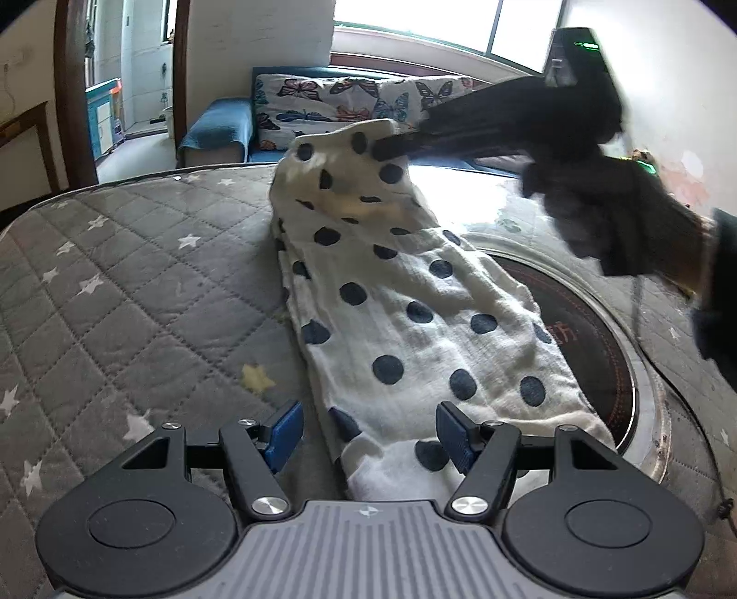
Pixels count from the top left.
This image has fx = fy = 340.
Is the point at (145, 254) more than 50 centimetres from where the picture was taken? No.
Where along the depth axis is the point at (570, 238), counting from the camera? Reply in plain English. The camera is 19.9 centimetres from the point at (570, 238).
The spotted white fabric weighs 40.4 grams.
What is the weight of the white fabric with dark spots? The spotted white fabric weighs 40.4 grams.
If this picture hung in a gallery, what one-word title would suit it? Polka-dots
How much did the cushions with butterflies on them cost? I can't tell what the butterfly cushions cost from a photo.
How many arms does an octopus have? An octopus has eight arms.
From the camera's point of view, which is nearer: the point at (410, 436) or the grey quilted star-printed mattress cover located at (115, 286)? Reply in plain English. That's the point at (410, 436).
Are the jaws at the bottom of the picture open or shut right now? Open, with the tips apart
